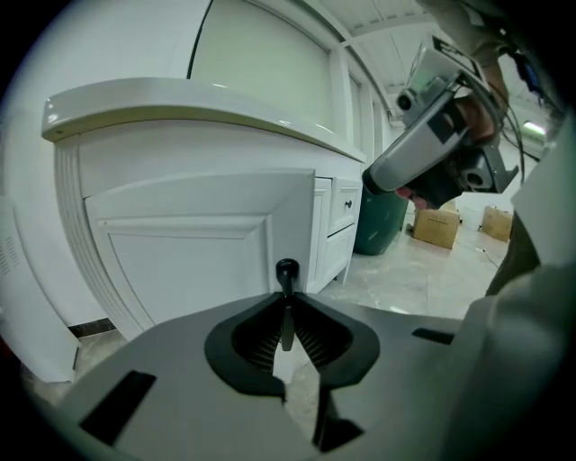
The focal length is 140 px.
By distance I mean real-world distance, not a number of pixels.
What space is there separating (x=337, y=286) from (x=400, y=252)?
0.953 metres

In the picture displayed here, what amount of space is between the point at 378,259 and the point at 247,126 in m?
1.358

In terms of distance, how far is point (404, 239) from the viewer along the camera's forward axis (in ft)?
4.849

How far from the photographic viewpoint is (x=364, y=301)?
2.326ft

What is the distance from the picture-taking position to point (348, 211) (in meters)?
0.603

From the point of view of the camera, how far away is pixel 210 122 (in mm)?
167

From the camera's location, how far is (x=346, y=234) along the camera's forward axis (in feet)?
2.111

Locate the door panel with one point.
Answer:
[194, 256]

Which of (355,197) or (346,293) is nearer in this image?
(355,197)

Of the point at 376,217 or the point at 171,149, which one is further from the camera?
the point at 376,217

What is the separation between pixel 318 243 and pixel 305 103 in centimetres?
138.4

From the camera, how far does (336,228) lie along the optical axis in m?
0.551

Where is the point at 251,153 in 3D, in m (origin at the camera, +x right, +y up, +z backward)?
(-0.070, 0.143, -0.234)

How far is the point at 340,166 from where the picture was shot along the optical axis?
0.478 meters

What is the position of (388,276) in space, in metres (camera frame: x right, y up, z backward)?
(0.778, -0.376, -0.888)

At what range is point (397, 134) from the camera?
3.044 m

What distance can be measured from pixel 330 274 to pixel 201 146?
0.685 meters

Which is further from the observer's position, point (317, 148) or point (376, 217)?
point (376, 217)
